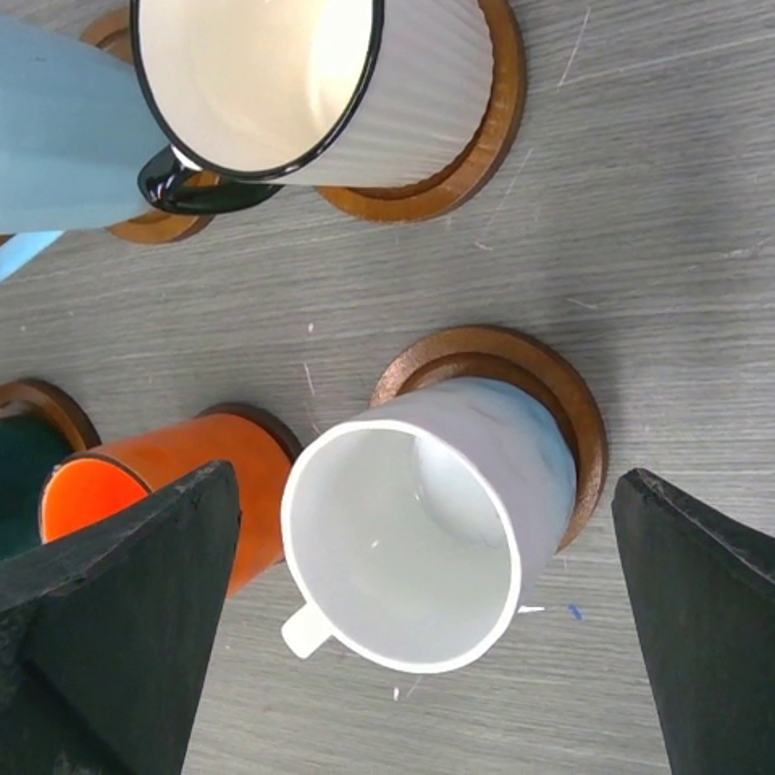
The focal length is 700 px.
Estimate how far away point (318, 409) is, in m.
0.345
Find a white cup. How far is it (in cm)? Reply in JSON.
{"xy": [430, 488], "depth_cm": 31.3}
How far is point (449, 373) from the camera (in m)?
0.300
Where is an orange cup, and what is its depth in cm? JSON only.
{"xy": [112, 475], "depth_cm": 28.2}
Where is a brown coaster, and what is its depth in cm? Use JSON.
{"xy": [478, 351], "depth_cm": 29.3}
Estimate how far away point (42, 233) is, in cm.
31.7
